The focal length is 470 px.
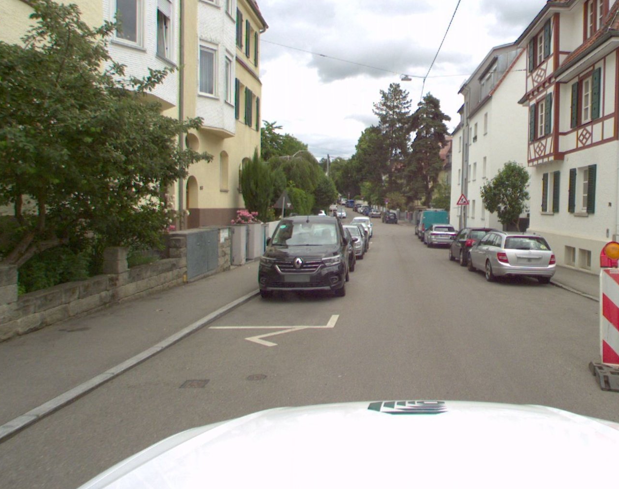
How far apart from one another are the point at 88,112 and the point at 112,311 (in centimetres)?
360

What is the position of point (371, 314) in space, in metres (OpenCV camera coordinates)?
(1.14, 1.20, 8.16)

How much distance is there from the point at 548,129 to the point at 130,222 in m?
14.7

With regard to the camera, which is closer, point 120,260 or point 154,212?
point 120,260

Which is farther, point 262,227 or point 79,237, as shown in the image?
point 262,227

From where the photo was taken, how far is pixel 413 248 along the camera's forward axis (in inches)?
1051

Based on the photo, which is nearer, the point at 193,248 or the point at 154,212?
the point at 154,212

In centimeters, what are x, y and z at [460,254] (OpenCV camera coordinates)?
(597, 41, 1760)

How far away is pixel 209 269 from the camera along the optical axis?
521 inches

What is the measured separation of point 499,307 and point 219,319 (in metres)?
5.07

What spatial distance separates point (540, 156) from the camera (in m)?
17.8

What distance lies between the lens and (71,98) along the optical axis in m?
6.33

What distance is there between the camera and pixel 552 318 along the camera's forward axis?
762 centimetres

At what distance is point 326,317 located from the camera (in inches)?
314

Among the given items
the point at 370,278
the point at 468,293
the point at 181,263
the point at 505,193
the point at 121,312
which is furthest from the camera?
the point at 505,193

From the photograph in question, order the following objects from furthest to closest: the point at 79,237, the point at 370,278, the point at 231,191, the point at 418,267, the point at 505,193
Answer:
the point at 505,193 → the point at 231,191 → the point at 418,267 → the point at 370,278 → the point at 79,237

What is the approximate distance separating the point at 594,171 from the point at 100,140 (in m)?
13.6

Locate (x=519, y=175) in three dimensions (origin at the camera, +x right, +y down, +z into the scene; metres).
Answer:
(11.60, -3.76, 24.07)

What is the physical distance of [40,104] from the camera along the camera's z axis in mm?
6210

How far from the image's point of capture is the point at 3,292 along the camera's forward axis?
646 centimetres

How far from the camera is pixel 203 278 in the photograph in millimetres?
12789

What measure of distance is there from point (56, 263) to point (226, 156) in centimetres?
1295

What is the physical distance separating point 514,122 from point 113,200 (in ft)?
82.8
